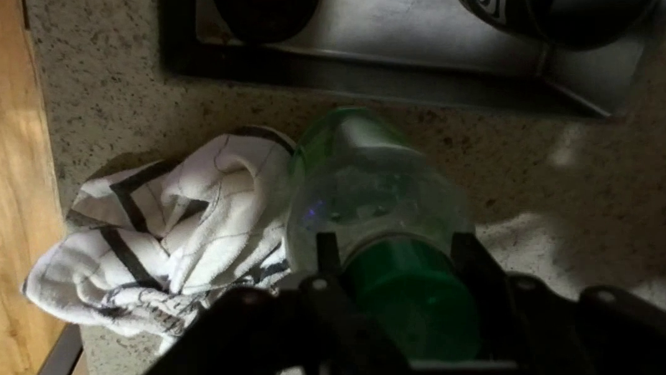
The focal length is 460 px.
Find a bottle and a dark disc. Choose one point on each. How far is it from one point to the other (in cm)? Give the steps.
Bottle: pixel (374, 196), depth ≈ 17.9 cm
Dark disc: pixel (266, 11), depth ≈ 46.6 cm
Difference across the image ≈ 21.0 cm
Depth difference = 46.6 − 17.9 = 28.7 cm
Distance = √(difference across the image² + depth difference²) = √(21.0² + 28.7²) = 35.6 cm
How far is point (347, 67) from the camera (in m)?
0.477
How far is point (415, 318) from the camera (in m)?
0.135
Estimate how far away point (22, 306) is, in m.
1.590
